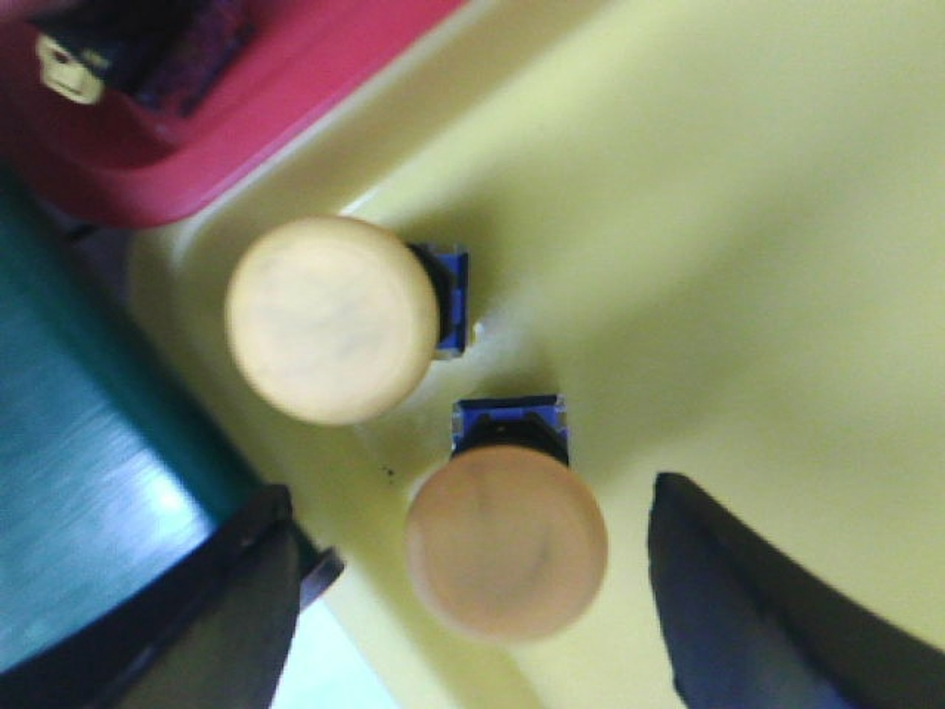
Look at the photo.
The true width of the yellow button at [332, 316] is 3.9 centimetres.
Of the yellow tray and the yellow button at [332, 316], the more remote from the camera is the yellow tray.
